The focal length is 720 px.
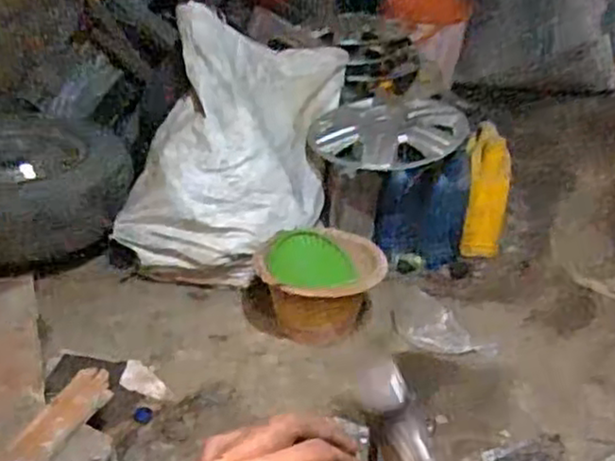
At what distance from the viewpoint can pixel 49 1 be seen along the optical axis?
1817 millimetres

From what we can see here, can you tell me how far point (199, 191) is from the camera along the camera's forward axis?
4.840ft

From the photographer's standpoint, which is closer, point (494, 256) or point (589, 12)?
point (494, 256)

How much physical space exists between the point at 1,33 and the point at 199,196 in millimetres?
706

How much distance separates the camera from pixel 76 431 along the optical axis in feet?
3.294

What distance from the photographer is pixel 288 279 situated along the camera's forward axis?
52.66 inches

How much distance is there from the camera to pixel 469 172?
1.664 meters

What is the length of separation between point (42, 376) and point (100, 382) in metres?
0.210

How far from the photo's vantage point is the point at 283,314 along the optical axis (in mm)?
1342

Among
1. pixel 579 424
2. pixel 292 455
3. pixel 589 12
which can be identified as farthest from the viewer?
pixel 589 12

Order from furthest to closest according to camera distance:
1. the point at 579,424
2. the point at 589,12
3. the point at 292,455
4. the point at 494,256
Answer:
the point at 589,12 > the point at 494,256 > the point at 579,424 > the point at 292,455

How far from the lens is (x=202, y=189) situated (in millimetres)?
1475

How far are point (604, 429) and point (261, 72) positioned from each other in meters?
0.995

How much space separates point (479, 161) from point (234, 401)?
0.825 metres

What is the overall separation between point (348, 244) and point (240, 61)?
478mm

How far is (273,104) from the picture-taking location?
63.95 inches

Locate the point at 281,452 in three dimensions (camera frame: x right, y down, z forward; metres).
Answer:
(-0.014, 0.118, 0.375)

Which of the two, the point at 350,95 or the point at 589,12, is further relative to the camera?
the point at 589,12

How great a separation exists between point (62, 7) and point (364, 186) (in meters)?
0.904

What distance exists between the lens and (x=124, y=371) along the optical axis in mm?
1298

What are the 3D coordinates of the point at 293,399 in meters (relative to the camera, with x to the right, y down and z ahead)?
(-0.026, 0.295, 1.238)

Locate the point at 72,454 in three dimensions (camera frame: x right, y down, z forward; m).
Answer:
(-0.337, 0.321, 0.983)

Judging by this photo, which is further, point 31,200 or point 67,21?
point 67,21
